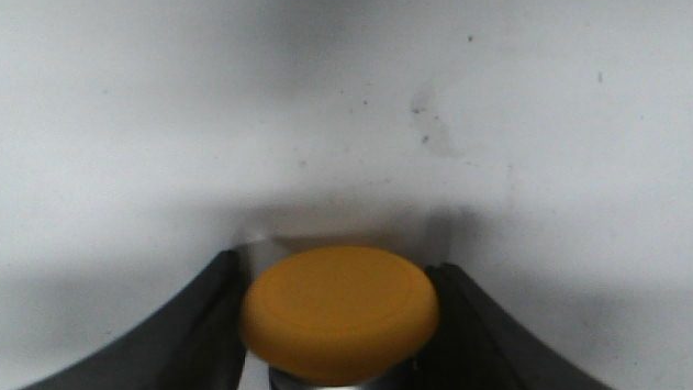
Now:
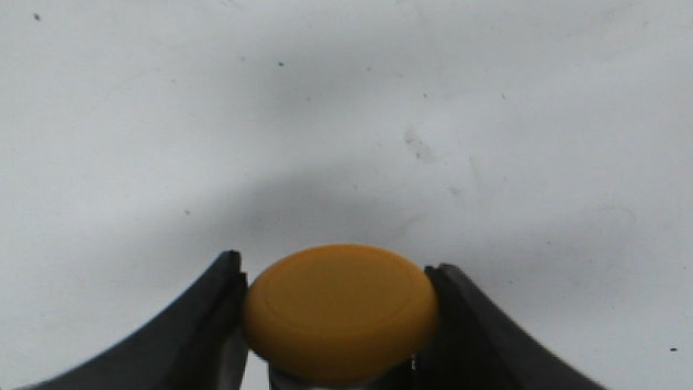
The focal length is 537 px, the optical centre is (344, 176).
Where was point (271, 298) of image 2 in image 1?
on the gripper
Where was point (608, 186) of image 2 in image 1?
out of view
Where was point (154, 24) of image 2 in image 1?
out of view
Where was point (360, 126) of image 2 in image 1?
[340, 57]
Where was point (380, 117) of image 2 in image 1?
[380, 49]
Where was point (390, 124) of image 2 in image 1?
[393, 68]
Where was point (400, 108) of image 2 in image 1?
[419, 43]
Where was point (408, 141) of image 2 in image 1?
[415, 106]
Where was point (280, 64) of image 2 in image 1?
out of view
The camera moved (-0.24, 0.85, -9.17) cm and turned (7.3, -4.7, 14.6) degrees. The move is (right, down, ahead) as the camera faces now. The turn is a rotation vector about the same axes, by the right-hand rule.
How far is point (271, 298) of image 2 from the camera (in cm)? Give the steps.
Same point in image 1: it moves with the camera, so can't triangulate
Depth: about 10.1 cm
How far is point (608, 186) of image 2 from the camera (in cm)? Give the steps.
Same point in image 1: out of view, so can't triangulate
Depth: about 21.1 cm
